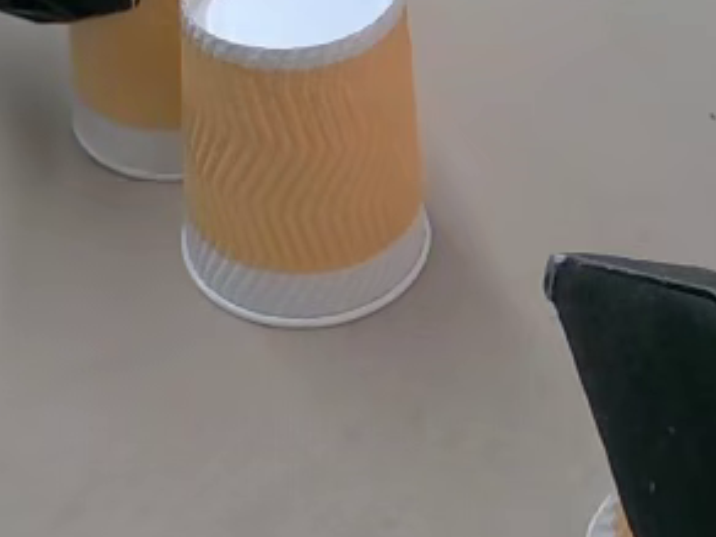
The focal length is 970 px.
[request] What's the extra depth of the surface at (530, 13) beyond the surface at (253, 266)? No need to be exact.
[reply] 10 cm
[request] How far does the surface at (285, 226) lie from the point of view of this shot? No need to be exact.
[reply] 25 cm
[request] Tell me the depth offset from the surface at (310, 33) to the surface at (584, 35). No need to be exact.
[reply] 12 cm
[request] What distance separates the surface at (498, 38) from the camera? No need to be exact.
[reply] 34 cm
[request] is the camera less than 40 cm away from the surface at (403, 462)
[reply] yes
